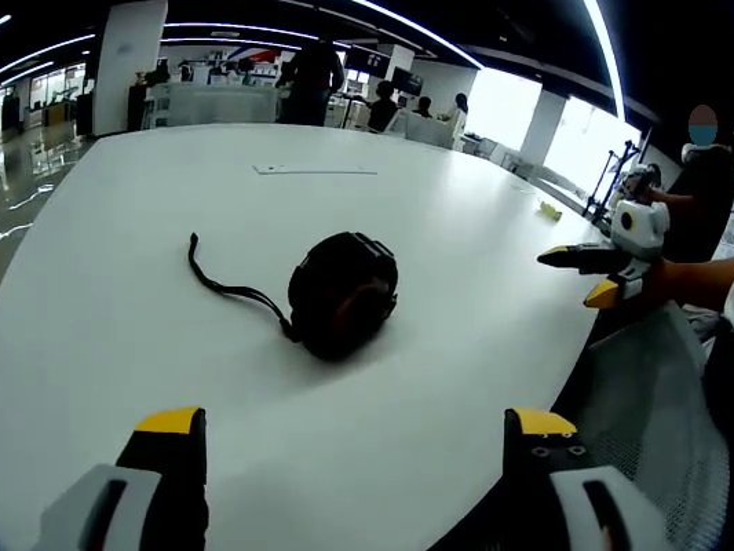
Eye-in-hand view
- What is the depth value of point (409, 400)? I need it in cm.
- 20.8 cm.
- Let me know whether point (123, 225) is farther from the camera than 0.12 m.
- Yes.
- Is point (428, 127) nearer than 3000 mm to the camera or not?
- Yes.
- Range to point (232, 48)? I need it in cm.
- 451.6 cm.
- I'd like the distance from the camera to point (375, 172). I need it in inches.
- 27.2 in.
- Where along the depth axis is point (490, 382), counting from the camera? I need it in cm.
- 24.0 cm.
